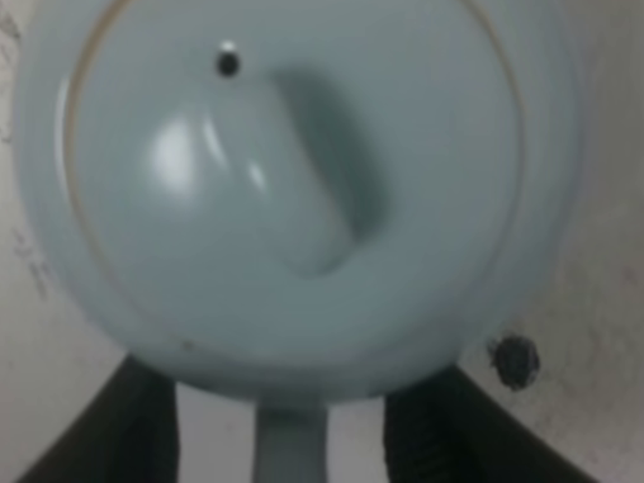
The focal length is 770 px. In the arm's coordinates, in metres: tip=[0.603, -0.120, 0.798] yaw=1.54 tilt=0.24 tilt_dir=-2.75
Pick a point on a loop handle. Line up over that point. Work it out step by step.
Loop handle: pixel (292, 451)
Spot straight below the gripper: (262, 373)
Offset right in the picture ≈ 0.005 m
Offset up in the picture ≈ -0.002 m
Picture right, in the arm's axes = (cos(yaw), sin(yaw)) = (cos(1.54), sin(1.54)) = (0.031, 1.000)
Picture up, in the arm's axes = (-sin(yaw), cos(yaw)) = (-1.000, 0.031)
Move = offset right · picture right + offset up · picture up = 0.005 · (0.031, 1.000) + (-0.002) · (-1.000, 0.031) = (0.002, 0.005) m
New position = tip + move = (0.603, -0.120) + (0.002, 0.005) = (0.605, -0.115) m
Distance to move = √(0.002² + 0.005²) = 0.005 m
Lined up before moving (within 0.02 m)? 0.005 < 0.02, so yes
